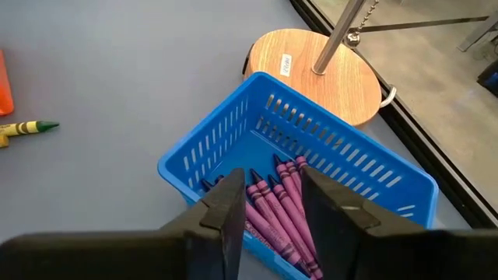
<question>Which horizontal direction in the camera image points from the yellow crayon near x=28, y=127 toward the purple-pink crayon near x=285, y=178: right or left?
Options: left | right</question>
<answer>right</answer>
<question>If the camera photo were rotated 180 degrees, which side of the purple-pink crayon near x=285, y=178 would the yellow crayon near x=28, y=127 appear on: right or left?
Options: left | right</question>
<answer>right</answer>
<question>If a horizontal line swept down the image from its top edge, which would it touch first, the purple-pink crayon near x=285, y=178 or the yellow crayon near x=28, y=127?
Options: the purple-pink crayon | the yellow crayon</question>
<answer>the yellow crayon</answer>
